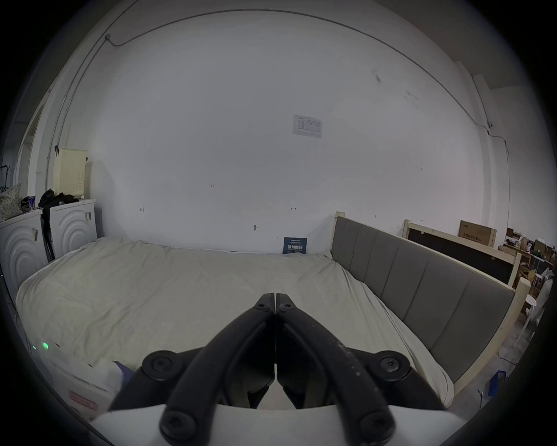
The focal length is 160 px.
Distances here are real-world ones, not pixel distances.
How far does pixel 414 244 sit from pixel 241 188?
1.063 metres

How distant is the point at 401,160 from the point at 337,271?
4.116 ft

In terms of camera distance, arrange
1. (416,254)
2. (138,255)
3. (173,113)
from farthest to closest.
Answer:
(173,113) > (138,255) > (416,254)

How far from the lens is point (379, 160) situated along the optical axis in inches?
46.78

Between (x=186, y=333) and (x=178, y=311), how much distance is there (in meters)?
0.116

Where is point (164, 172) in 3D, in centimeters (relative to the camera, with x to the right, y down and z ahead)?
(-89.1, -40.0, 104.2)

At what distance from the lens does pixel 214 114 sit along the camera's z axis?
100.3 cm

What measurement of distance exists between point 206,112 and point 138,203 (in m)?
0.923

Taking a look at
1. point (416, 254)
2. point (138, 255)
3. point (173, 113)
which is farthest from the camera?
point (173, 113)

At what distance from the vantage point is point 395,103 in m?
1.086

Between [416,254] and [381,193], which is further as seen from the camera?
[381,193]

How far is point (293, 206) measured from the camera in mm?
1193

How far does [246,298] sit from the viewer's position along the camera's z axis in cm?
62.0

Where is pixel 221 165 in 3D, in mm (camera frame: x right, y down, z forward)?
(-409, -417, 1087)

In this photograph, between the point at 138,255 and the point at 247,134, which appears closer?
the point at 138,255

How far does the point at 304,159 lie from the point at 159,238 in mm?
1314

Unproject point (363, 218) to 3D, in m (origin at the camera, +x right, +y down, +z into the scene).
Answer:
(0.715, -0.044, 1.265)

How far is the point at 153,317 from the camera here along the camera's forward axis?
1.313ft

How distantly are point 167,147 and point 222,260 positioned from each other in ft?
3.180

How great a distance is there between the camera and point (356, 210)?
49.05 inches

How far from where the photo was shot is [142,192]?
1044mm

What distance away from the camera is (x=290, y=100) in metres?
1.035
